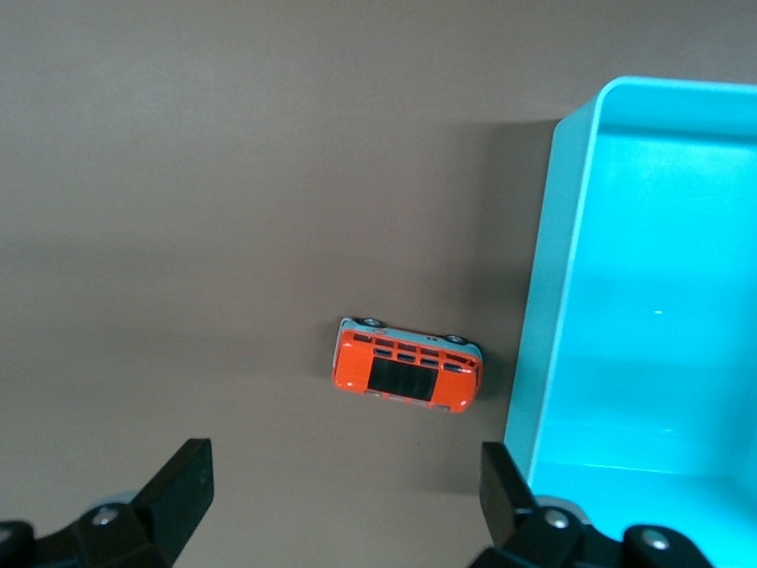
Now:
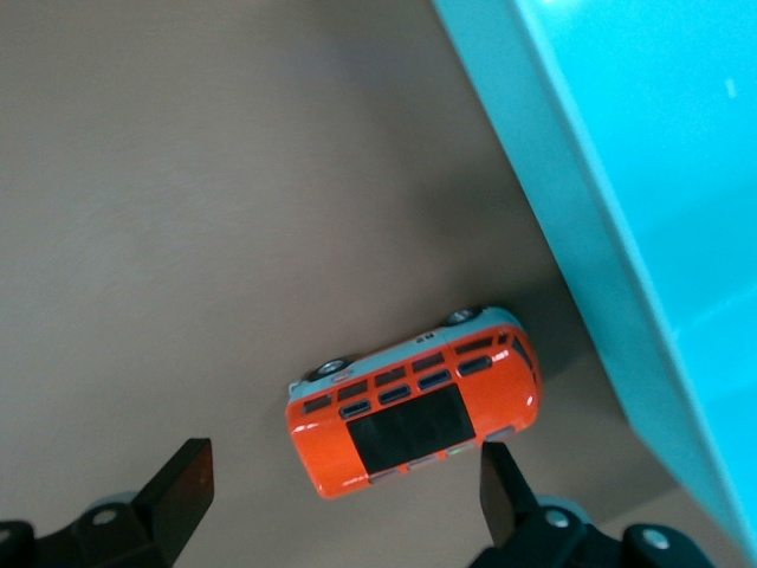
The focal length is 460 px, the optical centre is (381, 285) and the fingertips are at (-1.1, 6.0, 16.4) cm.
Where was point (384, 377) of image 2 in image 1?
[403, 346]
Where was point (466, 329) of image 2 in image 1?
[456, 347]
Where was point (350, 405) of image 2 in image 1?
[380, 349]
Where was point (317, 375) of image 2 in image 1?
[363, 322]
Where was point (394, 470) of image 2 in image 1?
[380, 393]
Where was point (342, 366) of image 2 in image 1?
[379, 325]
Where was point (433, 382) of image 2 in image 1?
[428, 363]
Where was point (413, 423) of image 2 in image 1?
[406, 376]
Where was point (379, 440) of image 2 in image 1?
[385, 374]
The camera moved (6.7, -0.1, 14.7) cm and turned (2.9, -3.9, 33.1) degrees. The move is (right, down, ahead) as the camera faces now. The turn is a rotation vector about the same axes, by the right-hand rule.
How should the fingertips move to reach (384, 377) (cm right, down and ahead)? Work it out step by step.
Same point in image 1: (403, 346)
Lens distortion: small
Corrected for the turn = (403, 346) rotated by (-2.9, 3.9, -33.1) degrees = (470, 338)
Parallax in x = 470 − 384 = 86 px
Pixels from centre = 470 − 381 = 89 px
Depth = (focal length × move right − pixels from centre × move ahead) ÷ parallax = (460 × 6.7 − 89 × 14.7) ÷ 86 = (3082 − 1308.3) ÷ 86 = 1773.7 ÷ 86 = 20.6 cm
Right of the camera = (x − centre x) × depth ÷ focal length = (384 − 381) × 20.6 ÷ 460 = 0.1 cm
Down from the camera = (y − centre y) × depth ÷ focal length = (377 − 285) × 20.6 ÷ 460 = 4.1 cm
Offset = (right, down, depth) − fingertips = (0.1, 4.1, 20.6) − (-1.1, 6.0, 16.4) = (1.2, -1.9, 4.2) cm
Between the fingers? no
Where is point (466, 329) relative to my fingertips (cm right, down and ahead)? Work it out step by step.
Same point in image 1: (456, 347)
Lens distortion: small
Corrected for the turn = (456, 347) rotated by (-2.9, 3.9, -33.1) degrees = (516, 310)
Parallax in x = 516 − 466 = 50 px
Pixels from centre = 516 − 381 = 135 px
Depth = (focal length × move right − pixels from centre × move ahead) ÷ parallax = (460 × 6.7 − 135 × 14.7) ÷ 50 = (3082 − 1984.5) ÷ 50 = 1097.5 ÷ 50 = 21.9 cm
Right of the camera = (x − centre x) × depth ÷ focal length = (466 − 381) × 21.9 ÷ 460 = 4.0 cm
Down from the camera = (y − centre y) × depth ÷ focal length = (329 − 285) × 21.9 ÷ 460 = 2.1 cm
Offset = (right, down, depth) − fingertips = (4.0, 2.1, 21.9) − (-1.1, 6.0, 16.4) = (5.1, -3.9, 5.5) cm
Between the fingers? no
